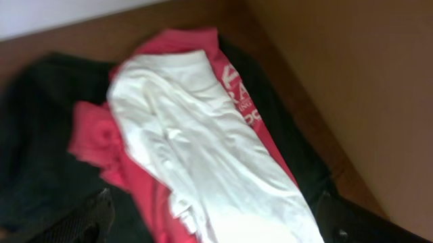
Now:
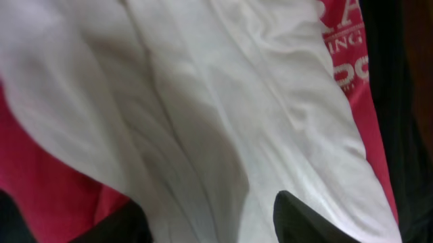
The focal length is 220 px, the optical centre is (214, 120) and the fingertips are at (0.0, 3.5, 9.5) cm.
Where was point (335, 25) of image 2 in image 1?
[238, 99]
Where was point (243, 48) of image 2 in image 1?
[199, 119]
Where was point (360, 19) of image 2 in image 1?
[248, 96]
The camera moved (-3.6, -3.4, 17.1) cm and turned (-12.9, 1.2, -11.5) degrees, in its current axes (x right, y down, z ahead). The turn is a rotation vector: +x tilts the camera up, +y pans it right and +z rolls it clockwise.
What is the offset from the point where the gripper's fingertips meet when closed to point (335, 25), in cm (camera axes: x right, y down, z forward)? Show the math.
In image 1: (238, 99)
Lens distortion: small
Without the rotation = (238, 99) rotated by (12.9, -1.2, 11.5) degrees = (243, 53)
Shift in x = 243 − 335 = -92 px
Pixels from centre = 243 − 214 = 29 px
Depth = (focal length × move right − pixels from centre × move ahead) / shift = (220 × (-3.6) − 29 × 17.1) / (-92) = (-792 − 495.9) / (-92) = -1287.9 / (-92) = 14.0 cm
Right of the camera = (x − centre x) × depth / focal length = (335 − 214) × 14.0 / 220 = 7.7 cm
Down from the camera = (y − centre y) × depth / focal length = (25 − 120) × 14.0 / 220 = -6.0 cm
From the fingertips = (right, down, depth) − fingertips = (7.7, -6.0, 14.0) − (0.0, 3.5, 9.5) = (7.7, -9.5, 4.5) cm
Between the fingers? no
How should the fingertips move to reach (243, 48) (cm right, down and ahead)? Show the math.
In image 1: (199, 119)
Lens distortion: small
Without the rotation = (199, 119) rotated by (12.9, -1.2, 11.5) degrees = (199, 65)
Shift in x = 199 − 243 = -44 px
Pixels from centre = 199 − 214 = -15 px
Depth = (focal length × move right − pixels from centre × move ahead) / shift = (220 × (-3.6) − (-15) × 17.1) / (-44) = (-792 − (-256.5)) / (-44) = -535.5 / (-44) = 12.2 cm
Right of the camera = (x − centre x) × depth / focal length = (243 − 214) × 12.2 / 220 = 1.6 cm
Down from the camera = (y − centre y) × depth / focal length = (48 − 120) × 12.2 / 220 = -4.0 cm
From the fingertips = (right, down, depth) − fingertips = (1.6, -4.0, 12.2) − (0.0, 3.5, 9.5) = (1.6, -7.5, 2.7) cm
Between the fingers? no
